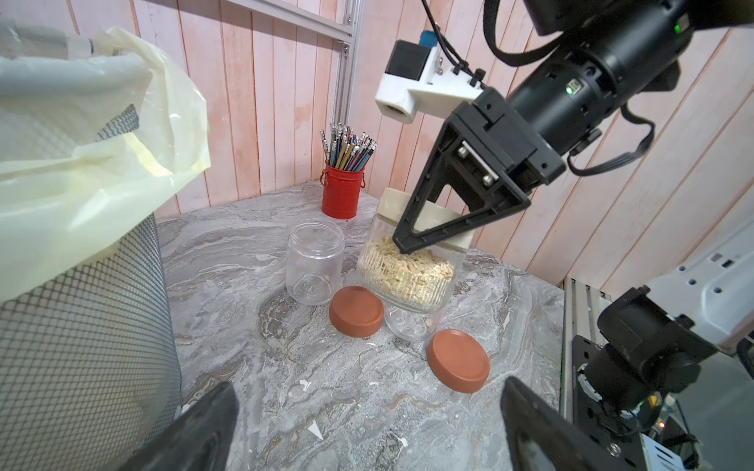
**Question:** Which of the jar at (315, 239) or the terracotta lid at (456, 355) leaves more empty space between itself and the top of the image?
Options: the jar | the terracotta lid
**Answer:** the terracotta lid

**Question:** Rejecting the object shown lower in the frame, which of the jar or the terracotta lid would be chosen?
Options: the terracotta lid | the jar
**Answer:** the jar

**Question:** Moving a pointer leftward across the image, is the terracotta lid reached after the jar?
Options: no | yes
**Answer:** no

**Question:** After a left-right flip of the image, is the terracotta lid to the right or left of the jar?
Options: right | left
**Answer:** left

